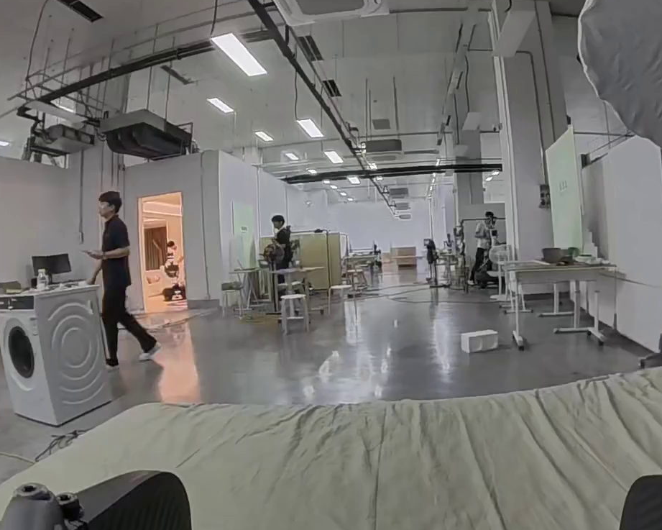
### Depth comparison between pixel column 405, row 354 and pixel column 449, row 95: which is farther?
[a] pixel column 449, row 95
[b] pixel column 405, row 354
[a]

### Estimate the distance between the camera and pixel column 588, row 218.
[a] 6.95 m
[b] 1.13 m
[c] 2.07 m
[d] 3.79 m
[d]

### hey which is further back, pixel column 652, row 58 or pixel column 321, row 346
[a] pixel column 652, row 58
[b] pixel column 321, row 346
[b]

### does the camera sit more than 5 m from pixel column 357, row 228
[a] No
[b] Yes
[b]

### What is the distance between pixel column 405, row 354 and pixel column 652, row 58, measured point to point?
[a] 12.51 m
[b] 3.10 m
[c] 7.86 m
[d] 4.93 m
[b]

